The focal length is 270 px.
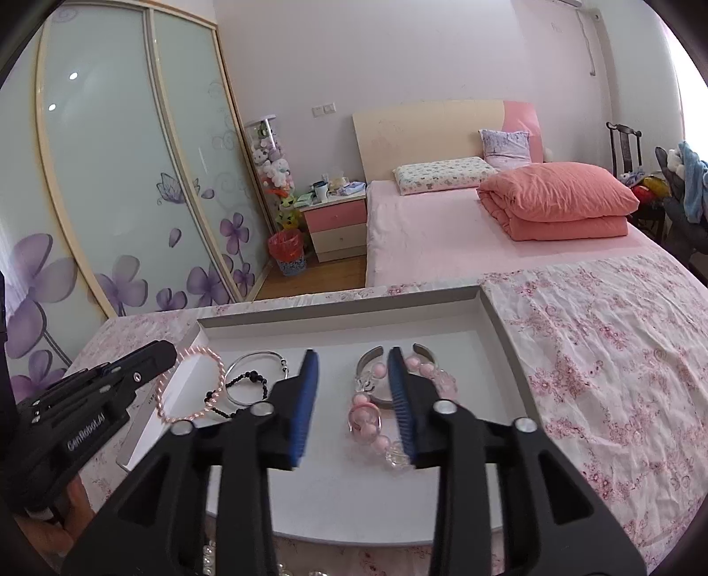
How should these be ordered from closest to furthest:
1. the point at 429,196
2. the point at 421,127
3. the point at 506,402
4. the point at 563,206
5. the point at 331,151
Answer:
the point at 506,402
the point at 563,206
the point at 429,196
the point at 421,127
the point at 331,151

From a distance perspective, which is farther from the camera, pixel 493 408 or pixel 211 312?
pixel 211 312

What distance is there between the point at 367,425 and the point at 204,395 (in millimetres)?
175

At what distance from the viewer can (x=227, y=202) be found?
1645 millimetres

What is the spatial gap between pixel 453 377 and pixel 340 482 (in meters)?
0.115

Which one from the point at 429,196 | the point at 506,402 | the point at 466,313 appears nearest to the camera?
the point at 506,402

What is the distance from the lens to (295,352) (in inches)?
10.40

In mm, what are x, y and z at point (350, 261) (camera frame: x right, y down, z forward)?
(-21, -187, 1973)

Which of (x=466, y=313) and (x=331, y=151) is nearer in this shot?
(x=466, y=313)

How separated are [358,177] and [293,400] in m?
2.134

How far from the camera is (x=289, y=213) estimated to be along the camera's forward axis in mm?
1982

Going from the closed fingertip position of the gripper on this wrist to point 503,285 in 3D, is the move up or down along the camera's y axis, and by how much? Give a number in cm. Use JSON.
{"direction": "up", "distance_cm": 3.9}

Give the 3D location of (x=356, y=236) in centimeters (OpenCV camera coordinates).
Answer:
(2.3, -36.1, 191.0)

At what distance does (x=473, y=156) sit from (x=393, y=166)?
62.5 cm

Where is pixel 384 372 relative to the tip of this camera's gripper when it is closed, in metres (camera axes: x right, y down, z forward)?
(0.023, 0.030, 0.077)

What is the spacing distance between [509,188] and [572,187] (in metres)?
0.279

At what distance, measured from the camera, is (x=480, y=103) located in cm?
153.3

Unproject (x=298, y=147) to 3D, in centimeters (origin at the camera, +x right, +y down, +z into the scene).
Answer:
(-43.5, -109.1, 190.9)

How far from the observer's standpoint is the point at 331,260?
2.039 metres

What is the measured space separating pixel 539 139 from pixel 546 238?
55.04 inches

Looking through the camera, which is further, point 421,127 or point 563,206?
point 421,127

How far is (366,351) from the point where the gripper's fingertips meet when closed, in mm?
121

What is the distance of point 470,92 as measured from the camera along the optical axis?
1546 mm

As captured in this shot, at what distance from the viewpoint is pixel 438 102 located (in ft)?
5.205

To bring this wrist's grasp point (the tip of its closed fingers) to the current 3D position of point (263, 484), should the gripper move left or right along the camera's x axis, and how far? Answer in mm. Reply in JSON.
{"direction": "left", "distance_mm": 22}

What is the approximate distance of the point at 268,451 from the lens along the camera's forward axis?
6.0 centimetres

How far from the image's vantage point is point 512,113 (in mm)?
1520
